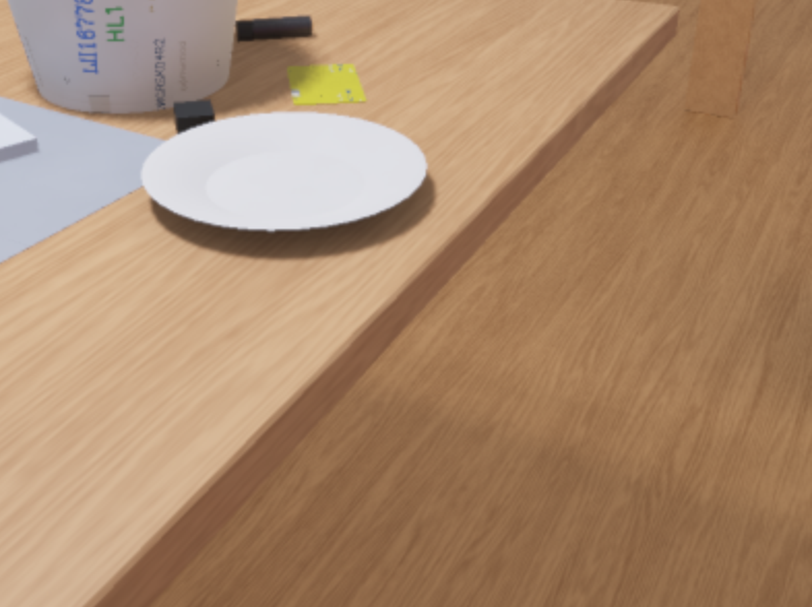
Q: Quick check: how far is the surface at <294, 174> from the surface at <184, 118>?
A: around 10 centimetres
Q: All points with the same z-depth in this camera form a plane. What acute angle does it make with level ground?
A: around 59°
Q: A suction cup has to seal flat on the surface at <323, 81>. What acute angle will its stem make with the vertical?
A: around 0°
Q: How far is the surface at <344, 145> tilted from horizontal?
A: around 22°
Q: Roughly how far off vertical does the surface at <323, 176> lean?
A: around 90°
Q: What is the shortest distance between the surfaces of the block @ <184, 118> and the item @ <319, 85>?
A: around 6 centimetres
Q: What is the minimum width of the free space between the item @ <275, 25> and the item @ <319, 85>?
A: around 7 centimetres
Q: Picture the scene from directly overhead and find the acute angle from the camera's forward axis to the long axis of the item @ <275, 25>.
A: around 74°
